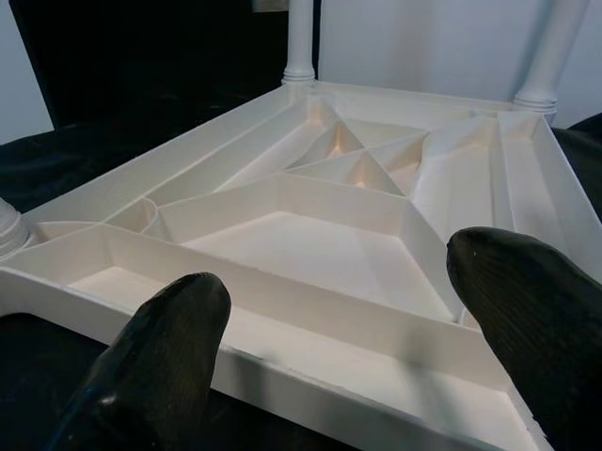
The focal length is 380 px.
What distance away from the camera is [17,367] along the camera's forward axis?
169 millimetres

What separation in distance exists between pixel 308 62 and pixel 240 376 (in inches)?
18.33

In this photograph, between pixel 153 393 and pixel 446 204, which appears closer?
pixel 153 393

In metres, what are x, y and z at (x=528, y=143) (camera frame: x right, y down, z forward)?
(0.255, -0.087, 0.432)

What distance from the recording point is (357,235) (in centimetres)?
27.2

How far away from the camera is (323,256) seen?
25.2cm

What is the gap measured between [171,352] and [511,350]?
0.217 ft

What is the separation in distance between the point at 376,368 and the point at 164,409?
0.13 metres

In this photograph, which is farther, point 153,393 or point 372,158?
point 372,158

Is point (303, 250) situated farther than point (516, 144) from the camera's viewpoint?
No

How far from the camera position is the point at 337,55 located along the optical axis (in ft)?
1.99

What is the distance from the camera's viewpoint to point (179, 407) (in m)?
0.07

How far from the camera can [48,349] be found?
0.18 metres

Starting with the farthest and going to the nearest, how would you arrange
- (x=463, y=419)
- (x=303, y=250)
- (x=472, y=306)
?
1. (x=303, y=250)
2. (x=463, y=419)
3. (x=472, y=306)

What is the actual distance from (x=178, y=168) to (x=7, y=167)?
15.7 centimetres

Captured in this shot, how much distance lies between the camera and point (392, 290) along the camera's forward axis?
8.69 inches

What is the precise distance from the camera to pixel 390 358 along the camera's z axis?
0.586 feet

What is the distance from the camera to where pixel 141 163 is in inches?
11.56

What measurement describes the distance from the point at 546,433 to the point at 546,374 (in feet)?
0.04

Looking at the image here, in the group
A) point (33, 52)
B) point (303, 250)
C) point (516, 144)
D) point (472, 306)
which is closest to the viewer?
point (472, 306)

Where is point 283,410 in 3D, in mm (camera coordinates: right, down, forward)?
(-7, 73, 146)

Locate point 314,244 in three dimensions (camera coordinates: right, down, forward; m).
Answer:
(0.008, 0.017, 0.261)

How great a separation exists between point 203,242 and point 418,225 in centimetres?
14.0
